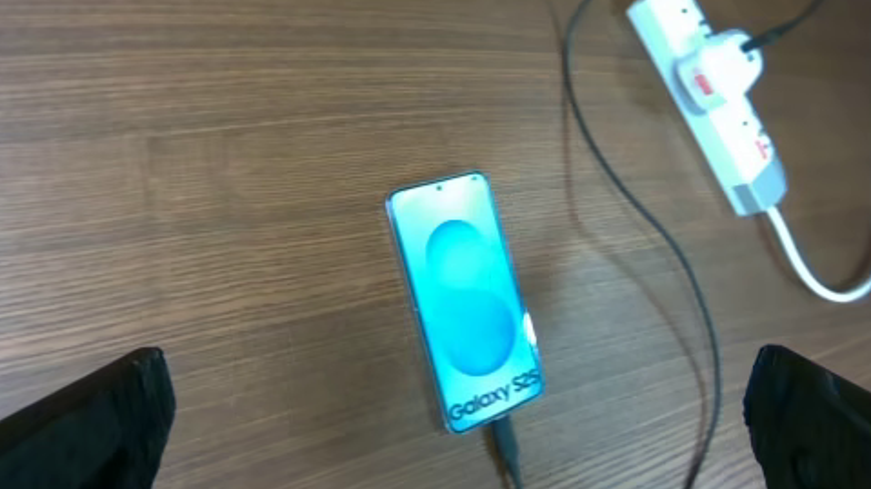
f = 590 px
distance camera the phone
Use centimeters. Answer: 35.7cm.
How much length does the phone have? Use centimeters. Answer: 14.6cm.
